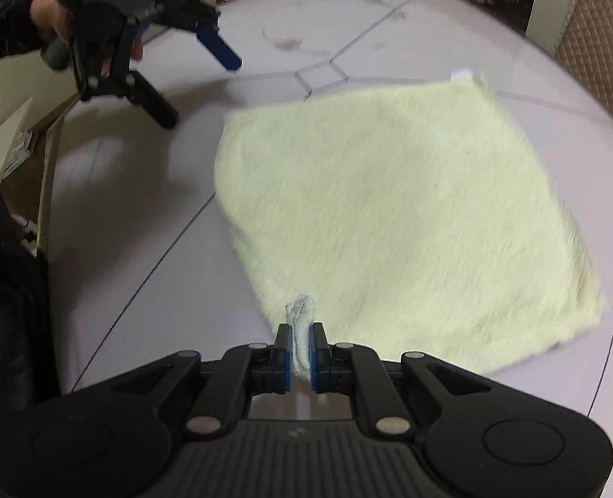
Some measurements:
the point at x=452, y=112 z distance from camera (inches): 10.3
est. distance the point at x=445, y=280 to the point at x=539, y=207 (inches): 4.5
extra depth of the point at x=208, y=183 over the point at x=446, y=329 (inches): 2.9
